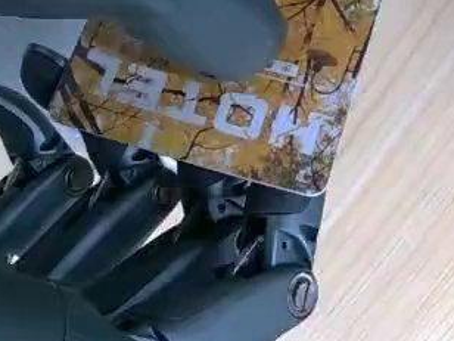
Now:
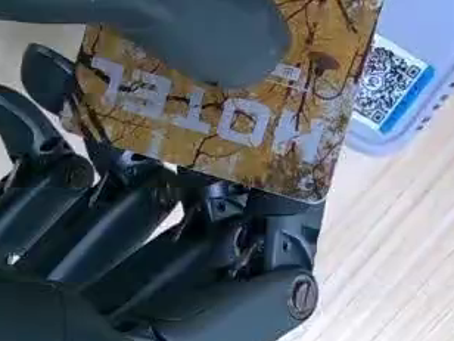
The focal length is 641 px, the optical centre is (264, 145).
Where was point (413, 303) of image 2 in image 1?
out of view
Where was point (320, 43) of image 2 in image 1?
moved
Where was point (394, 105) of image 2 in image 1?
hidden
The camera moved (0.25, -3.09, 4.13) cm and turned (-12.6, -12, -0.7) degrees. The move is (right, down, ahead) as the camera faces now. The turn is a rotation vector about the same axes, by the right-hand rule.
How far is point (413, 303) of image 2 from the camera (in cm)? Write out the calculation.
Match in image 1: out of view, so can't triangulate
Depth by eye ≈ 25.2 cm
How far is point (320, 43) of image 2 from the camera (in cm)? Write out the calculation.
Match in image 1: it moved, so can't triangulate
Depth by eye ≈ 12.5 cm
